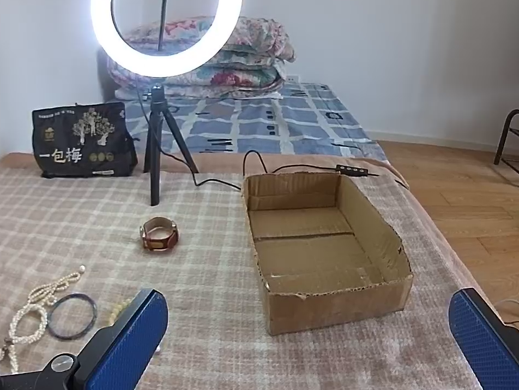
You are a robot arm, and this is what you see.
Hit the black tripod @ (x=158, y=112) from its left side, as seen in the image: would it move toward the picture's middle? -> Yes.
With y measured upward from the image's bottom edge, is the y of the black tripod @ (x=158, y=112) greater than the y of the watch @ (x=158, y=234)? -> Yes.
